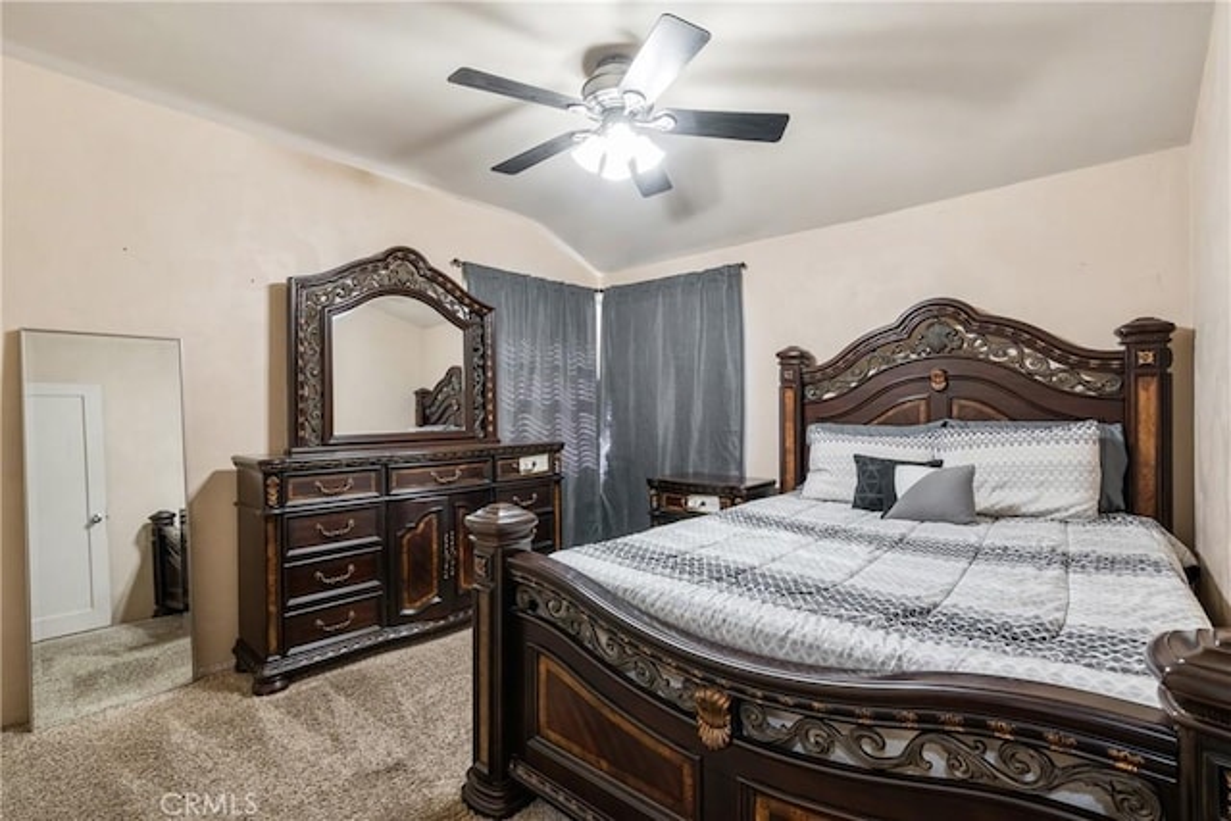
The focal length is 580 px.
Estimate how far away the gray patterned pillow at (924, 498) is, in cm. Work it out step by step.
Edges: (884, 516), (976, 514)
Actual size ≈ 37.5 cm
Size in the image = √((976 - 884)² + (516 - 514)²) = 92 px
Distance = focal length · actual size / size in the image = 580 · 37.5 / 92 = 236.4 cm
